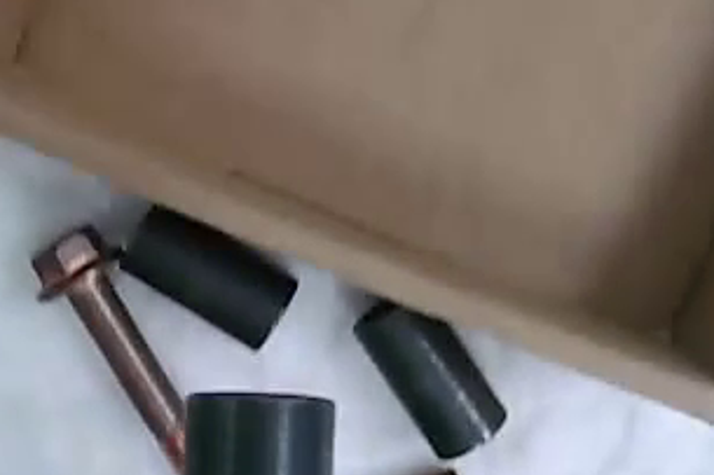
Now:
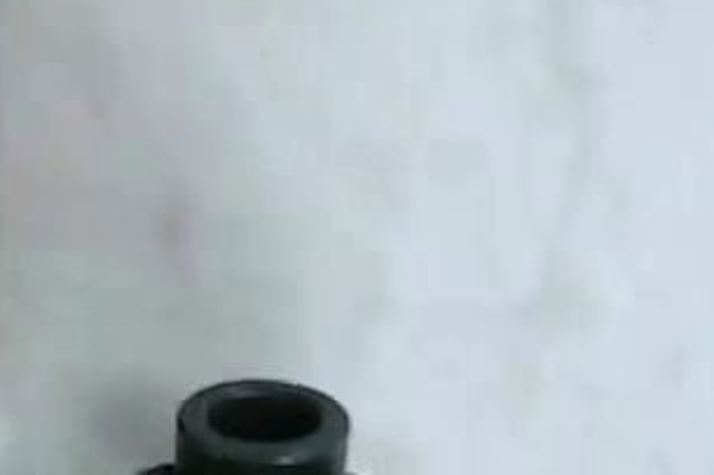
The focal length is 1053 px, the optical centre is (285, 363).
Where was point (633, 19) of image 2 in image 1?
out of view
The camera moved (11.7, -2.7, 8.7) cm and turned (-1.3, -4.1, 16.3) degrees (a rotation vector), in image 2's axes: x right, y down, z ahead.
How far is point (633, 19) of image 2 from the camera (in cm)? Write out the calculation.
Same point in image 1: out of view, so can't triangulate
Estimated depth: about 12.7 cm
